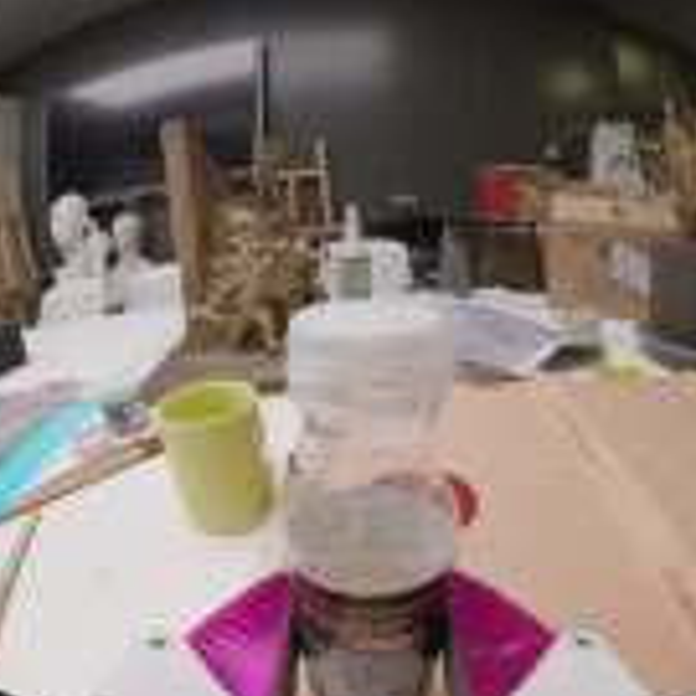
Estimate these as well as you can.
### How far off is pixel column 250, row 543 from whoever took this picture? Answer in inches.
Approximately 11.8 inches.

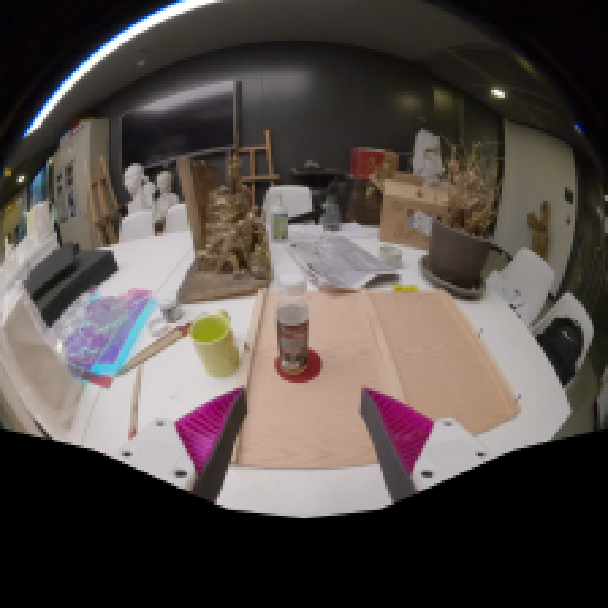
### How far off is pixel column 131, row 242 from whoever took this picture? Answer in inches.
Approximately 43.2 inches.

